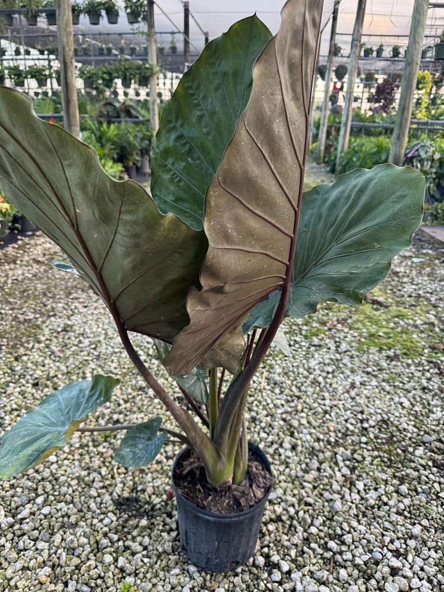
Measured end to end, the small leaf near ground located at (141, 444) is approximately 0.14 m.
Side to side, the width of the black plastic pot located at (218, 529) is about 0.20 m.
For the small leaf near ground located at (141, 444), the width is 0.09 m.
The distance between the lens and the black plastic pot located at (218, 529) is 1.39 m.
